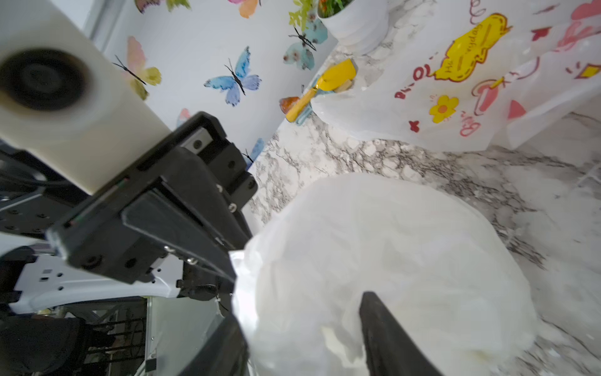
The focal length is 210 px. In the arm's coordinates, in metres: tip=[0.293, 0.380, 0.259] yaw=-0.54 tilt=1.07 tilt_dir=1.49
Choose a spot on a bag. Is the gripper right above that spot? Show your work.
Bag: at (499, 67)
Going straight down, the gripper lands at: (303, 306)
Error right in the image ~ 0.137 m
Error up in the image ~ 0.216 m
Image right, in the arm's axes = (cos(yaw), sin(yaw)) = (cos(-0.54), sin(-0.54)) = (0.858, -0.514)
Image up, in the arm's axes = (-sin(yaw), cos(yaw)) = (0.514, 0.858)
Move = error right * image right + error up * image up = 0.137 * (0.858, -0.514) + 0.216 * (0.514, 0.858) = (0.229, 0.115) m
Goal = tip + move = (0.293, 0.380) + (0.229, 0.115) = (0.522, 0.495) m
Distance to move = sqrt(0.229**2 + 0.115**2) = 0.256 m
Lined up (within 0.02 m)? 0.256 >= 0.02, so no
